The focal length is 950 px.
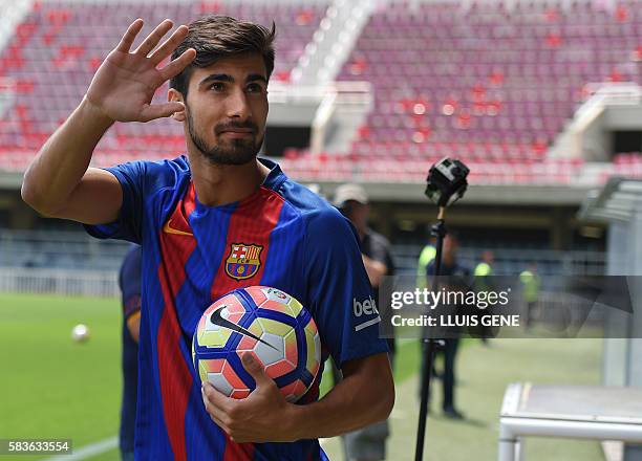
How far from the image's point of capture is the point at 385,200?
3120 centimetres

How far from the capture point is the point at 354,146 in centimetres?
3231

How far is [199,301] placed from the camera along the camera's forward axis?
255 centimetres

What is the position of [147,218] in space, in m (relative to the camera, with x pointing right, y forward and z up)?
(-0.50, 2.70, 0.03)

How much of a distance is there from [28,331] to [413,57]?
75.8 ft

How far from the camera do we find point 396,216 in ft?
107

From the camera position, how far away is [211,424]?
2.48 metres

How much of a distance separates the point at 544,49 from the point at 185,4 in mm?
17239

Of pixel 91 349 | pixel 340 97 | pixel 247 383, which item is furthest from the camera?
pixel 340 97

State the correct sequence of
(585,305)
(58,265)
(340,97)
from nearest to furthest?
1. (585,305)
2. (58,265)
3. (340,97)

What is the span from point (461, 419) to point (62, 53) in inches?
1360

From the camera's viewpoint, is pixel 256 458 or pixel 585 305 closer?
pixel 256 458

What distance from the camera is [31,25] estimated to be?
42.5m

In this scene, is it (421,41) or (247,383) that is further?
(421,41)

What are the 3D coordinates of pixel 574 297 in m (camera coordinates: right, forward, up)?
(1.73, 6.46, -0.45)

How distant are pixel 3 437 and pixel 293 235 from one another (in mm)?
6564

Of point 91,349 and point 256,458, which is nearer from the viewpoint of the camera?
point 256,458

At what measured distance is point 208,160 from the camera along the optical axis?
2.55 m

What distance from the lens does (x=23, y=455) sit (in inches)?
287

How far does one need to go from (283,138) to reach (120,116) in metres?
33.6

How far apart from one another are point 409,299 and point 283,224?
1.86 m

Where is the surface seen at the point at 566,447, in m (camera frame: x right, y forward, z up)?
(2.18, 8.38, -1.93)

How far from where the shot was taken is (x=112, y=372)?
12.3 meters
